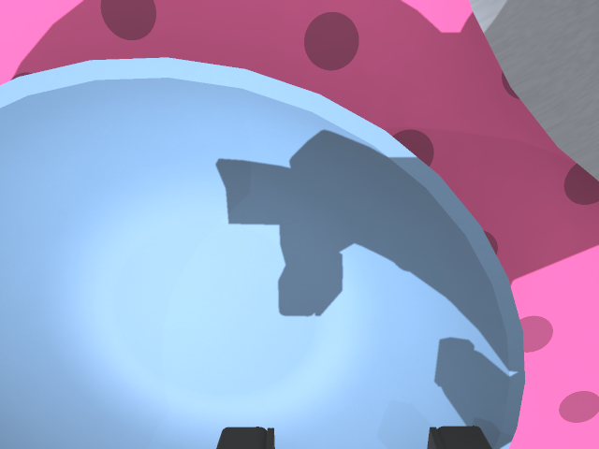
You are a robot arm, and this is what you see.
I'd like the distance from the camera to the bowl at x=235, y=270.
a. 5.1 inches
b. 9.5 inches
a. 5.1 inches

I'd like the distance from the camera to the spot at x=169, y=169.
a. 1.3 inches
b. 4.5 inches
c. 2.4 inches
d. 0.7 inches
b. 4.5 inches

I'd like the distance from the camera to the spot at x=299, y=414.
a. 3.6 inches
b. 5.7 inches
b. 5.7 inches

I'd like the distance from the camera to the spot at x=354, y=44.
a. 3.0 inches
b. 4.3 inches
b. 4.3 inches

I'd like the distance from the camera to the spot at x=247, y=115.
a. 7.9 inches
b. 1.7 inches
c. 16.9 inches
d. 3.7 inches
d. 3.7 inches

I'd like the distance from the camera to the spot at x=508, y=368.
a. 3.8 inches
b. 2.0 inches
a. 3.8 inches

